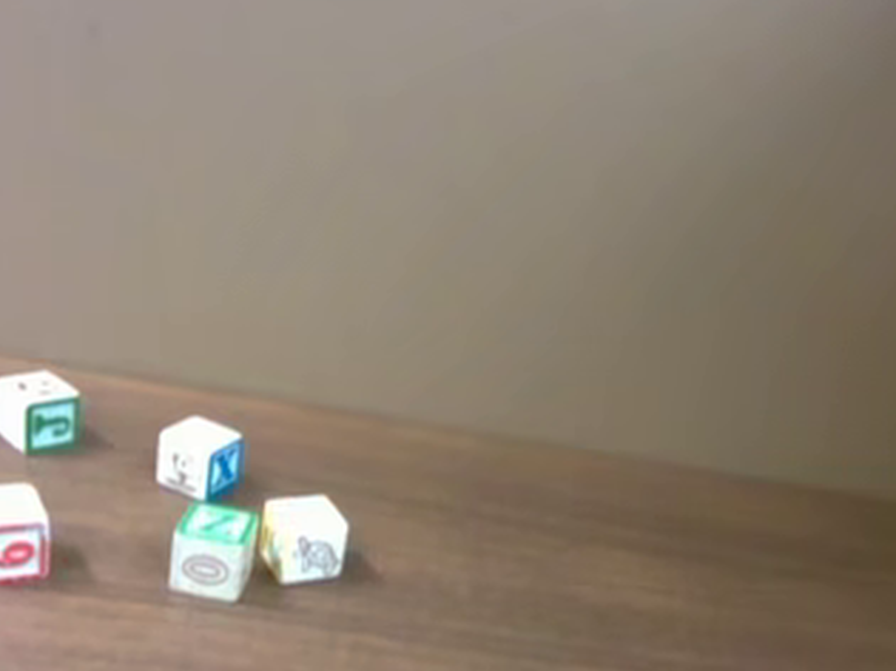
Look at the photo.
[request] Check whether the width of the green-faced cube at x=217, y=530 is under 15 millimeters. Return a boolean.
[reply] False
